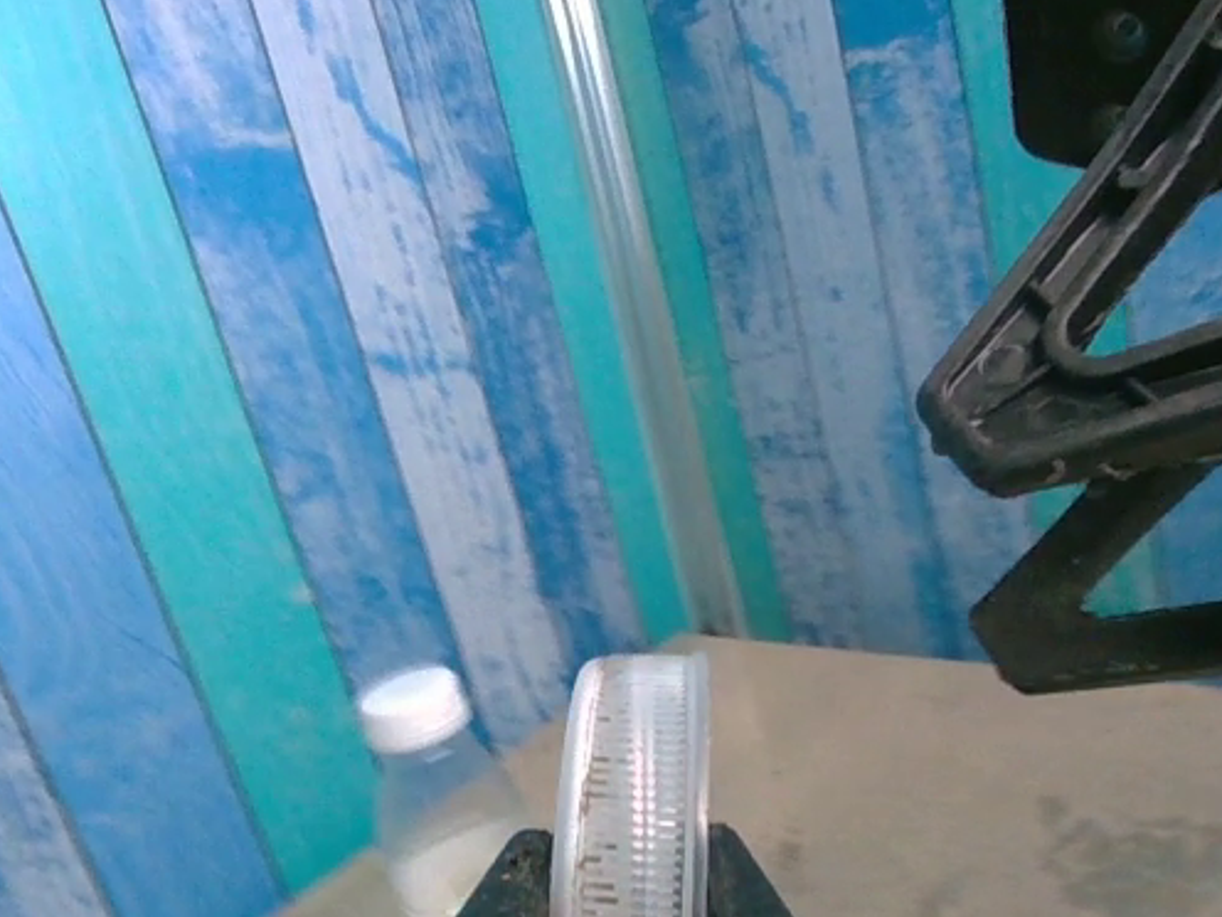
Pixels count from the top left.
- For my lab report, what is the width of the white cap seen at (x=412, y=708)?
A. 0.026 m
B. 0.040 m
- B
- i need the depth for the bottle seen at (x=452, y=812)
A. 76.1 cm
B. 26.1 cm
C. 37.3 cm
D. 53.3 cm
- C
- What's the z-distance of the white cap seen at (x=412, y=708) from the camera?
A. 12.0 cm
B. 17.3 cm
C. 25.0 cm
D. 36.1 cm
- D
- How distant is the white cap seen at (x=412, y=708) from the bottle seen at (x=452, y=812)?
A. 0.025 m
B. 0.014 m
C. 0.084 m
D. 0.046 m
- D
